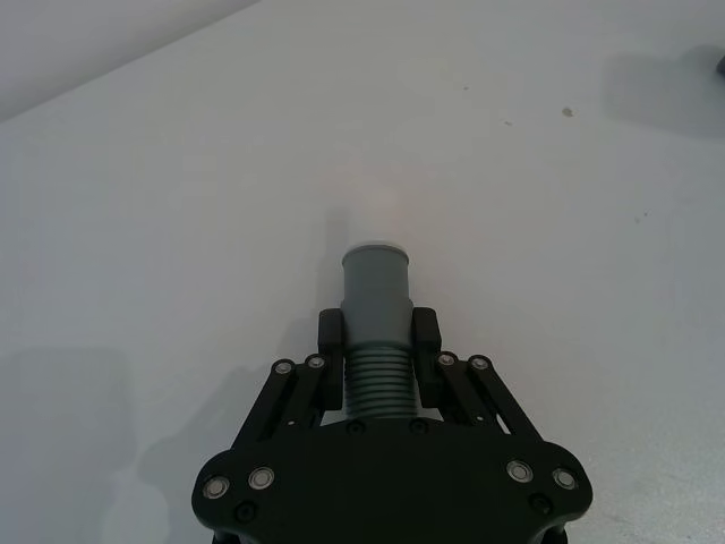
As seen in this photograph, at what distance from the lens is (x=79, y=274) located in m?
0.197

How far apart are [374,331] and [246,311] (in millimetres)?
68

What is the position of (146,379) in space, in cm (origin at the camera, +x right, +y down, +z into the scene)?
(-8.6, 4.2, 17.8)

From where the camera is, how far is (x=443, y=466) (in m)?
0.099

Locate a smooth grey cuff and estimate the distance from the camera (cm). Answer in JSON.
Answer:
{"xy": [376, 281], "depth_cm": 16.1}

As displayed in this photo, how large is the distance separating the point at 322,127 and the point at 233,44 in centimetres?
9.3

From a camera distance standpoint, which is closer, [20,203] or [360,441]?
[360,441]

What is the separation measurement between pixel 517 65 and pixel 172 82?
0.207 m

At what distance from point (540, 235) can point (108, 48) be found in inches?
11.45

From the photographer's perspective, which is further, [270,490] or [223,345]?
[223,345]

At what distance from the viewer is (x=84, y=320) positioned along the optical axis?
18.8cm

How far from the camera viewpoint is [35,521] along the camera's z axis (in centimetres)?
15.4

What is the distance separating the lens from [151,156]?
233 mm

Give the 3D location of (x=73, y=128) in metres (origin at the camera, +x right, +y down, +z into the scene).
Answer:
(-0.159, -0.080, 0.243)

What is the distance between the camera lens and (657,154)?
0.246 metres

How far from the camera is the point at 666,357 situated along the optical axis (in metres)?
0.195

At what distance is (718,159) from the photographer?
250 mm

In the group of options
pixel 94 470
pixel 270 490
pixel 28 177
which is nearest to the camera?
pixel 270 490
